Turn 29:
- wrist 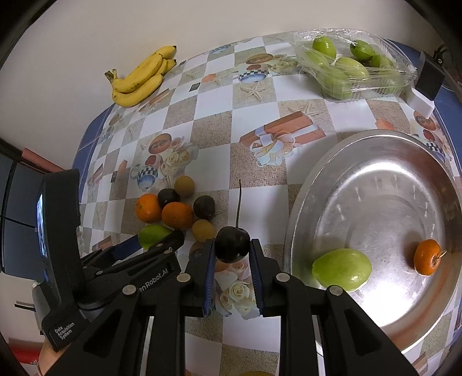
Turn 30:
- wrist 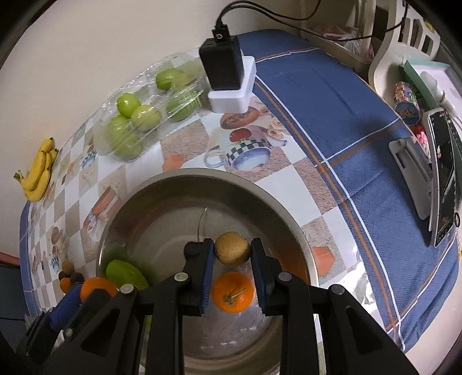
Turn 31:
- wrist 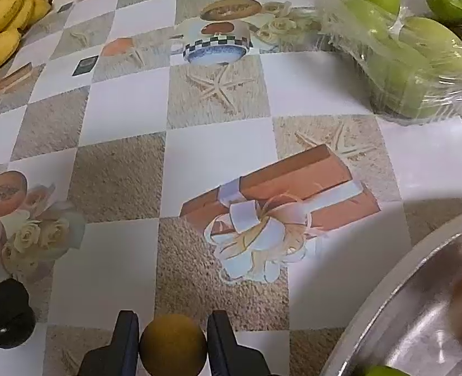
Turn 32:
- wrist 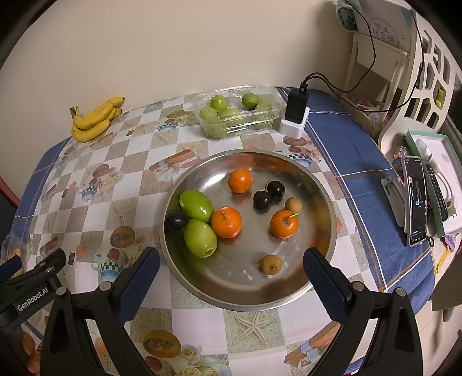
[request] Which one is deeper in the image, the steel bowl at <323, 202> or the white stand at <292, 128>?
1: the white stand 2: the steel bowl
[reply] 1
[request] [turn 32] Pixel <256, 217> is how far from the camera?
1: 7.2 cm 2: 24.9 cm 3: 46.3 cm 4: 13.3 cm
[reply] 2
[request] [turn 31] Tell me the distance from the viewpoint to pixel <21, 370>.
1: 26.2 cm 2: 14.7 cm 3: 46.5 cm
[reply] 2
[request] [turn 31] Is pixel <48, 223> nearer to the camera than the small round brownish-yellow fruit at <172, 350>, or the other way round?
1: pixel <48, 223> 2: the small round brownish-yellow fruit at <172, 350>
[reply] 2
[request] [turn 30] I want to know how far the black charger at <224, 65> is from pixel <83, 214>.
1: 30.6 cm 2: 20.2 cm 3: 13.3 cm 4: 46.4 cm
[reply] 1
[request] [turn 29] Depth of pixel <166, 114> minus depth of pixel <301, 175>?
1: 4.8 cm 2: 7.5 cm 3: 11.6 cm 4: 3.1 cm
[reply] 3
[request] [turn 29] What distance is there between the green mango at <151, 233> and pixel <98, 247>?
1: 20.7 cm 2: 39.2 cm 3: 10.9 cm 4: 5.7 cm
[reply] 1
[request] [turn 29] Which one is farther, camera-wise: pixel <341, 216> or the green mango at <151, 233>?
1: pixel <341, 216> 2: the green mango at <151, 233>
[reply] 2
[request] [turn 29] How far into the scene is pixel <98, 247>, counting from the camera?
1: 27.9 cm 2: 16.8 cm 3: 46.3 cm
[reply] 1
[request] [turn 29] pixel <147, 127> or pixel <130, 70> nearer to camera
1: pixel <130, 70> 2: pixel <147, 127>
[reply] 2
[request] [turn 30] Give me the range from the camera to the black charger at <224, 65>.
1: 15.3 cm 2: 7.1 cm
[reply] 1
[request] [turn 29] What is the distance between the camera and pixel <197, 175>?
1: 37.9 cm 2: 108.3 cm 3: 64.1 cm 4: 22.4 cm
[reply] 4
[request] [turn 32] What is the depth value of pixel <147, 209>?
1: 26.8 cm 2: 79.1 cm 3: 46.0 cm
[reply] 1
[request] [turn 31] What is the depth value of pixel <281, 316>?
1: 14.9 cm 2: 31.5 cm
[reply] 1
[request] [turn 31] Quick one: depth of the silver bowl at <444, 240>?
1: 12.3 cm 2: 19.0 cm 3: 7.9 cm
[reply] 1
